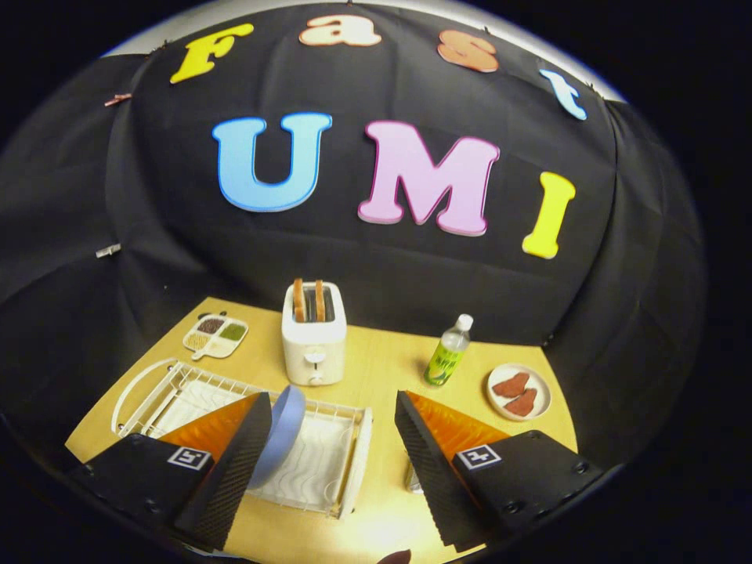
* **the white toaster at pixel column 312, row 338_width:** 11.0 cm
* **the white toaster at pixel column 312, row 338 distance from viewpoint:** 42.8 cm
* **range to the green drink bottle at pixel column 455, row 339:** 44.5 cm
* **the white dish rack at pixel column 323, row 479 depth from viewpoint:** 30.0 cm
